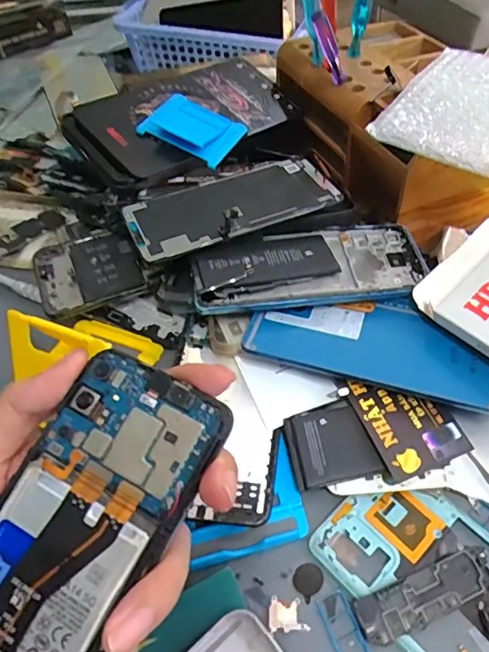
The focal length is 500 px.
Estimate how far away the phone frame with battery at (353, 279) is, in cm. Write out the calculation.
Edge pixels: (194, 284), (423, 259)
True size ≈ 16.2 cm
Size in the image = sqrt((423 - 194)^2 + (284 - 259)^2) = 230 px
Distance = focal length * true size / size in the image = 500 * 16.2 / 230 = 35.2 cm
